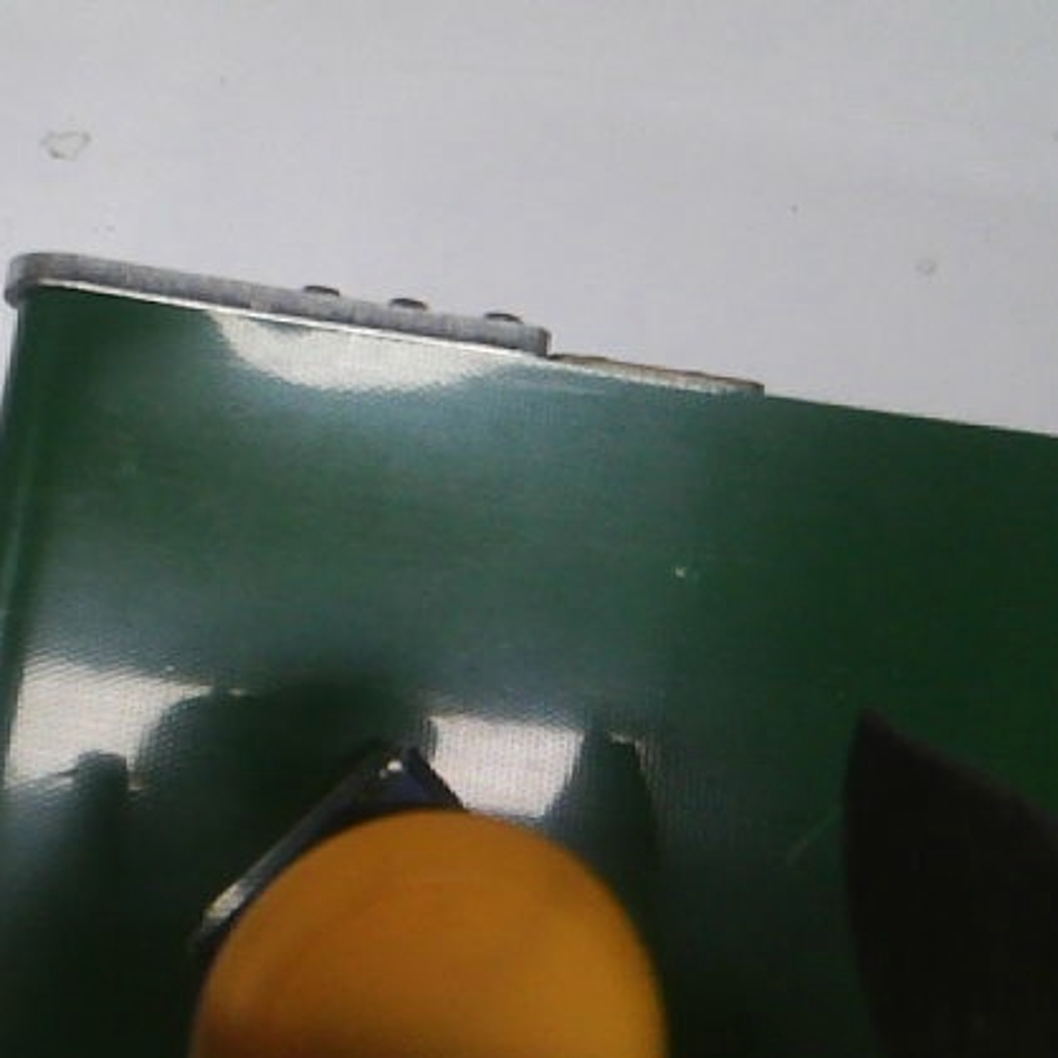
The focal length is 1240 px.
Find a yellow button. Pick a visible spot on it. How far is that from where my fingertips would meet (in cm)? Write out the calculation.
Where the fingertips would meet: at (400, 911), depth ≈ 11.6 cm
Yellow button: at (434, 1026), depth ≈ 10.2 cm
Ahead = object depth - fingertip depth = 10.2 - 11.6 = -1.4 cm
Right of the fingertips ≈ 0.3 cm
Down from the fingertips ≈ 0.5 cm
Distance = √(ahead² + right² + down²) = √((-1.4)² + 0.3² + 0.5²) = 1.5 cm
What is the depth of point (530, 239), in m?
0.262
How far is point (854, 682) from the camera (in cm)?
18.0
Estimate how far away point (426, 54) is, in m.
0.267
